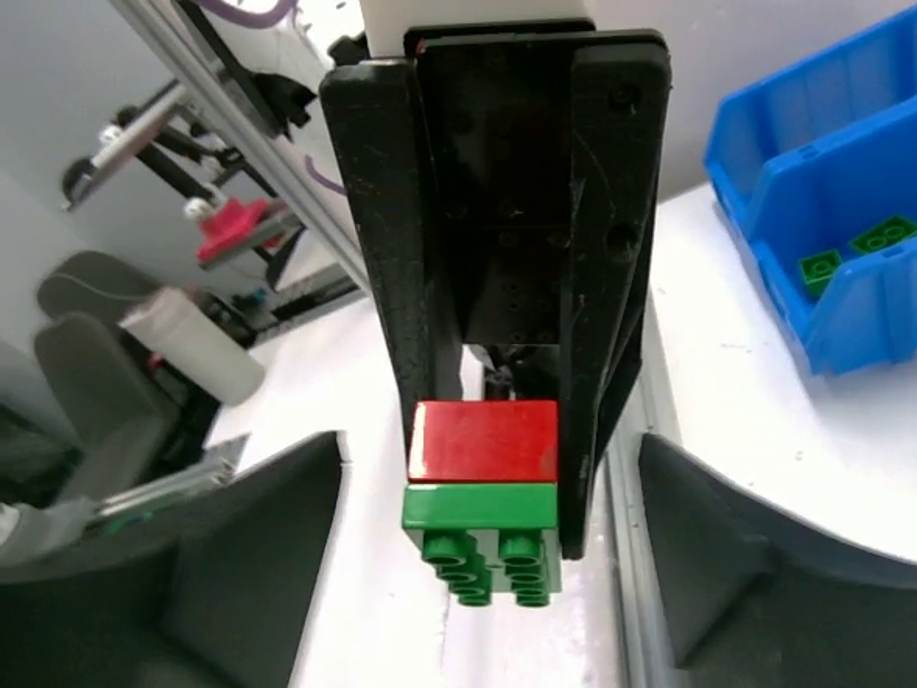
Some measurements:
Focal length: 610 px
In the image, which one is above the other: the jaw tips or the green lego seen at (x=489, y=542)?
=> the jaw tips
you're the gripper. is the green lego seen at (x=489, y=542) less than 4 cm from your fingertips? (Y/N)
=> Y
